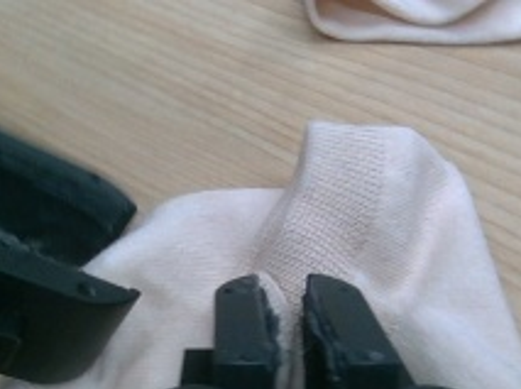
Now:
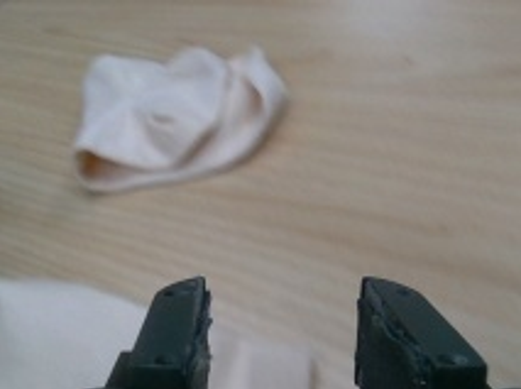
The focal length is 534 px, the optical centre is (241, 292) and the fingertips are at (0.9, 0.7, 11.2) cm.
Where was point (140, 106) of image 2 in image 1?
out of view
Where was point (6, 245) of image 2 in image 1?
[191, 80]
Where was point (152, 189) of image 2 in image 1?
[408, 47]
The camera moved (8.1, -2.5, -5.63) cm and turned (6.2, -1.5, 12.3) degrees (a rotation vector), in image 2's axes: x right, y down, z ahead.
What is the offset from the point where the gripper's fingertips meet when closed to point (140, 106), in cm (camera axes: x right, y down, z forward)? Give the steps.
Match in image 1: out of view, so can't triangulate
Depth by eye ≈ 24.9 cm
Right of the camera = (x - centre x) * depth / focal length = (140 - 241) * 24.9 / 534 = -4.7 cm
Down from the camera = (y - centre y) * depth / focal length = (106 - 292) * 24.9 / 534 = -8.7 cm
From the fingertips = (right, down, depth) - fingertips = (-4.7, -8.7, 24.9) - (0.9, 0.7, 11.2) = (-5.6, -9.4, 13.7) cm
Is that point where the fingertips would close? no
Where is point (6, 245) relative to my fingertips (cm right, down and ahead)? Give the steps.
Match in image 1: (191, 80)
Lens distortion: small
Corrected for the turn = (191, 80) rotated by (-6.2, 1.5, -12.3) degrees = (170, 158)
Shift in x = 170 - 6 = 164 px
Pixels from centre = 170 - 241 = -71 px
Depth = (focal length * move right - pixels from centre * move ahead) / shift = (534 * 8.1 - (-71) * (-5.63)) / 164 = (4325.4 - 399.73) / 164 = 3925.67 / 164 = 23.9 cm
Right of the camera = (x - centre x) * depth / focal length = (6 - 241) * 23.9 / 534 = -10.5 cm
Down from the camera = (y - centre y) * depth / focal length = (245 - 292) * 23.9 / 534 = -2.1 cm
From the fingertips = (right, down, depth) - fingertips = (-10.5, -2.1, 23.9) - (0.9, 0.7, 11.2) = (-11.4, -2.8, 12.7) cm
Is that point where the fingertips would close? no
